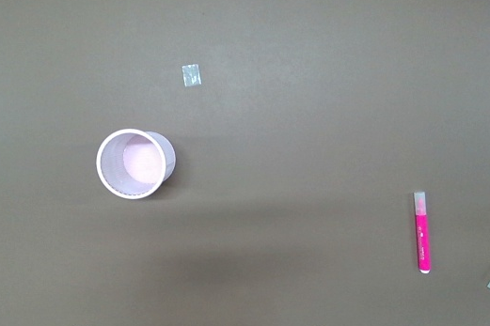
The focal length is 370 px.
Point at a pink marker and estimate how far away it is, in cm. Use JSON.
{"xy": [422, 234], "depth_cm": 57.1}
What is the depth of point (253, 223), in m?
0.582
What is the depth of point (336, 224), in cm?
57.7
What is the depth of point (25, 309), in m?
0.632
